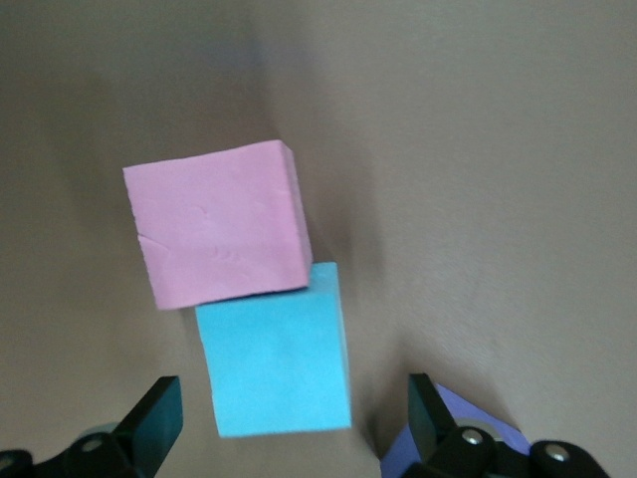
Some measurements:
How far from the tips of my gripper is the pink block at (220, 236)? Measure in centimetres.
6.9 centimetres.
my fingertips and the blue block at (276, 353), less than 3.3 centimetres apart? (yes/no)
Yes.
